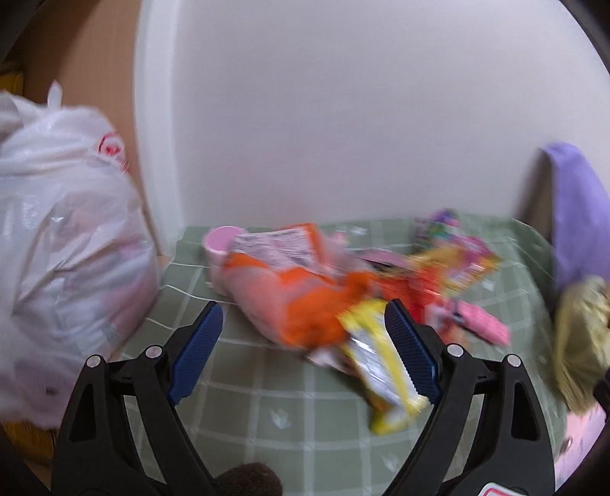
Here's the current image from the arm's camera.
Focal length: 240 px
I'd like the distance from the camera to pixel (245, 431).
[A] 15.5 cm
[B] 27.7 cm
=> A
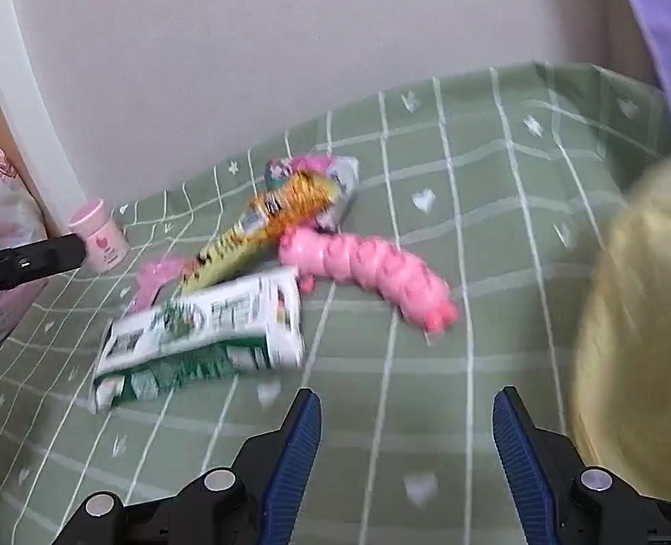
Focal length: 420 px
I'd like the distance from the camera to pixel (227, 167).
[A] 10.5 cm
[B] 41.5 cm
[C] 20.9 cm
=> B
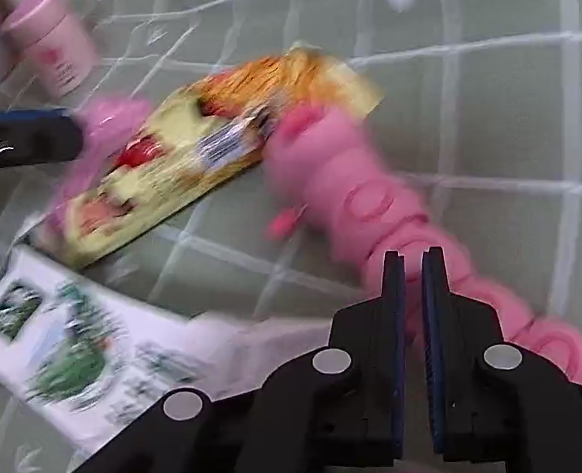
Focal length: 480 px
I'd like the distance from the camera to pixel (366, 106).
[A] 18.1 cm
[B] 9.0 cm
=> A
